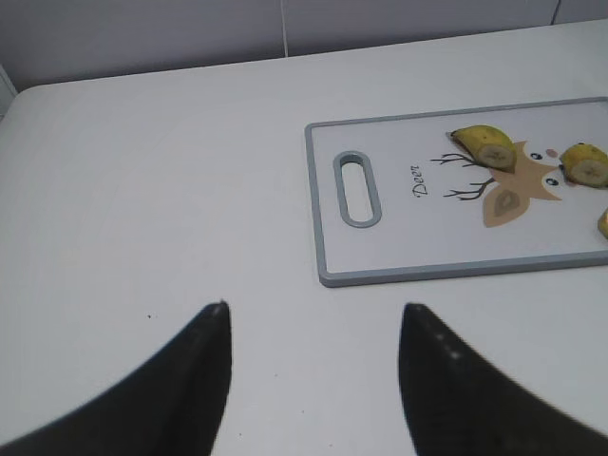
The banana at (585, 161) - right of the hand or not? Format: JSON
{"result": true}
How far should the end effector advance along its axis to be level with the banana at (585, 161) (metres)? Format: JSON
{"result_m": 0.339}
